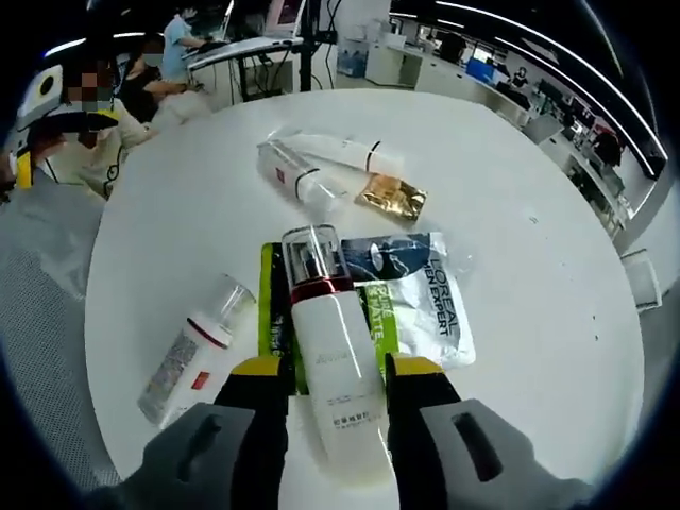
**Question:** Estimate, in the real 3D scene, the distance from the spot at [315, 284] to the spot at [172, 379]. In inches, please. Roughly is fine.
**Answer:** ~4 in

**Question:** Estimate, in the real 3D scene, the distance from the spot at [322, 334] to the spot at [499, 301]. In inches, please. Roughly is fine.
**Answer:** ~7 in

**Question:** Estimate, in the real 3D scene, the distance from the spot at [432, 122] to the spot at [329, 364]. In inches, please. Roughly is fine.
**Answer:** ~18 in

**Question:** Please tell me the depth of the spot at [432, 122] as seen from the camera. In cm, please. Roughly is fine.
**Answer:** Around 37 cm.

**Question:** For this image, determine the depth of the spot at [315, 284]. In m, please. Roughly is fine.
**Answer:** Somewhere near 0.12 m.

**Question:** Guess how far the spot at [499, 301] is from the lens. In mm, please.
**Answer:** 169 mm from the camera.

